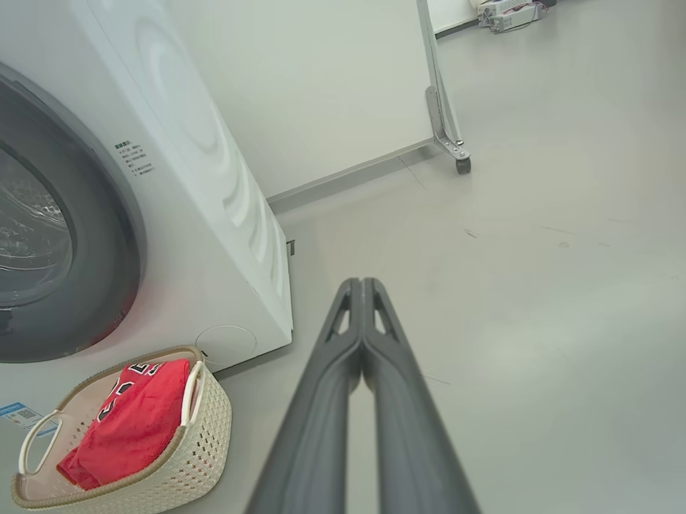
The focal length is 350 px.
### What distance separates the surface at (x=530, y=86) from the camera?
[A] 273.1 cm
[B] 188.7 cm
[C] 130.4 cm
[C] 130.4 cm

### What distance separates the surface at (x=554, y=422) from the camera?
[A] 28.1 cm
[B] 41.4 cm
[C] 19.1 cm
[B] 41.4 cm

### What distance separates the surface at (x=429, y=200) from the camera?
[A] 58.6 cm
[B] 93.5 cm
[B] 93.5 cm

